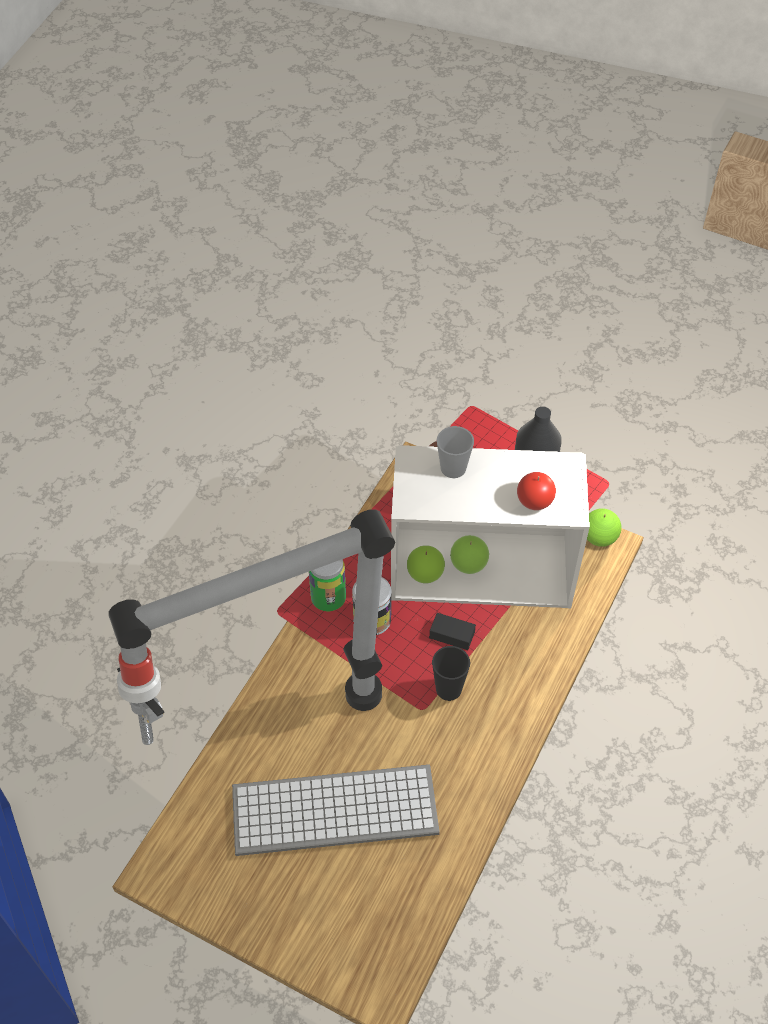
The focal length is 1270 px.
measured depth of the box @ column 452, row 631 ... 244 cm
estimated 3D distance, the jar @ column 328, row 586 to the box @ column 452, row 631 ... 25 cm
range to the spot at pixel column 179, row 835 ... 223 cm
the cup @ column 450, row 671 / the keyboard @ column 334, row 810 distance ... 35 cm
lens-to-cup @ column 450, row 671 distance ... 239 cm
